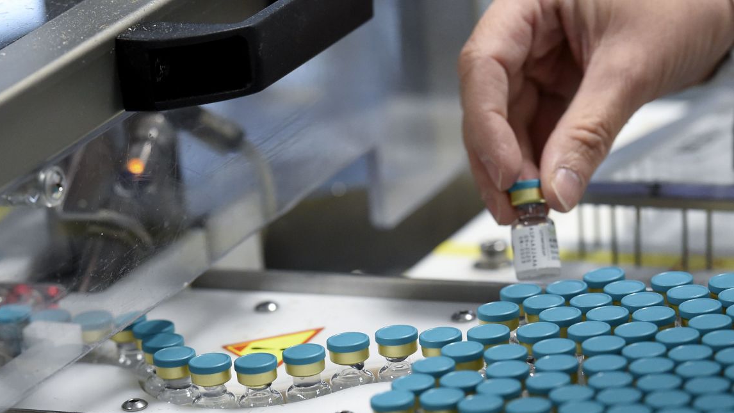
the glass vial seen at [533, 233] depth (from camera) (m) ... 0.618
the point at [415, 170] rearward offset from the yellow warning label seen at [273, 343] (m) ... 0.231
depth to the point at [30, 220] (m) ... 0.551
depth at the point at [244, 76] (m) ... 0.545
the point at [464, 305] depth (m) ... 0.623
